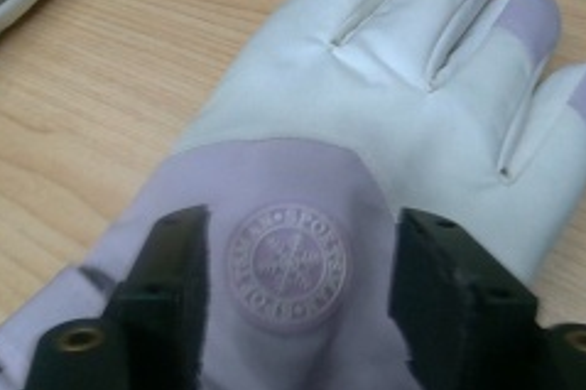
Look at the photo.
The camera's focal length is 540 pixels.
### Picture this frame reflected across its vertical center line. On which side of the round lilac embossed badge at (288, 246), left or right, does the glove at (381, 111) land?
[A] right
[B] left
B

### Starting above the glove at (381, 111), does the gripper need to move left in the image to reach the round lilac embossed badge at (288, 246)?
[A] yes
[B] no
A

